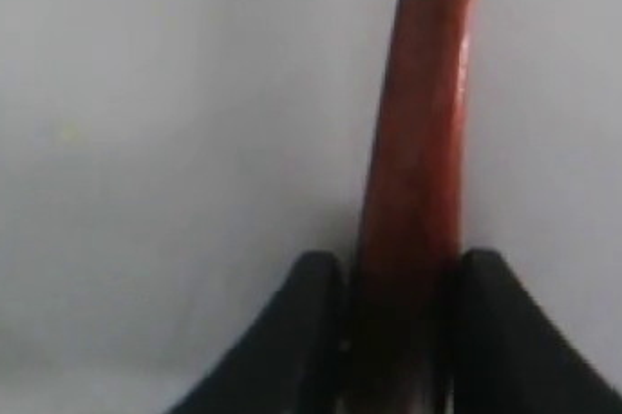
**Question:** Move the end effector until it points at the wooden spoon seen at [438, 8] — how far in each direction, sideways and vertical? A rough figure will do. Don't use digits.
**Answer:** Zero centimetres right, four centimetres up

**Question:** Where along the depth axis is the wooden spoon seen at [438, 8], counting from the camera? A rough figure will do. Don't use digits.
**Answer:** Eleven centimetres

